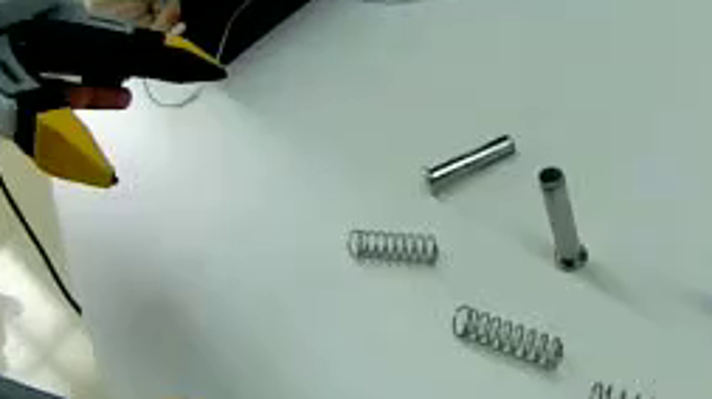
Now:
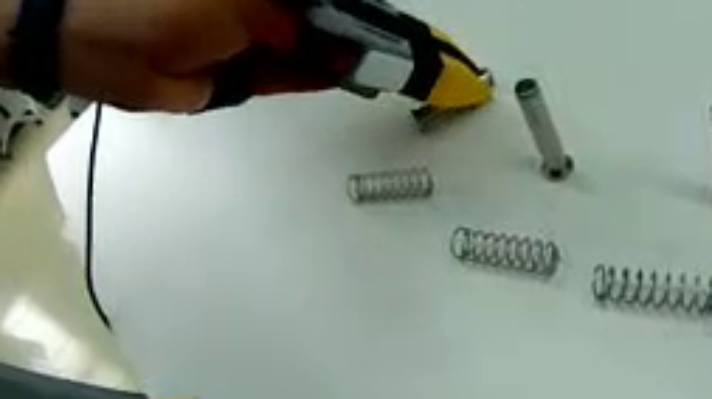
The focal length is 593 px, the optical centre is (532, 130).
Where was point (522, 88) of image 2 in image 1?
[546, 176]
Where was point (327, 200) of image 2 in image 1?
[327, 250]
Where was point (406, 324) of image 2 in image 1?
out of view
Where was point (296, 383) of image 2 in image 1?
out of view
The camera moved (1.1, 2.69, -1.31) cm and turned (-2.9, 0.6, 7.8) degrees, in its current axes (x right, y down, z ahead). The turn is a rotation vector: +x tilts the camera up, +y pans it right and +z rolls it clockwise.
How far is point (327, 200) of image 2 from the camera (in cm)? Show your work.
In image 1: (327, 250)
Lens distortion: too large to triangulate
Depth ~ 34.8 cm
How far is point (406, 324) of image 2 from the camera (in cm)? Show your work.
In image 1: out of view, so can't triangulate
Depth ~ 26.6 cm
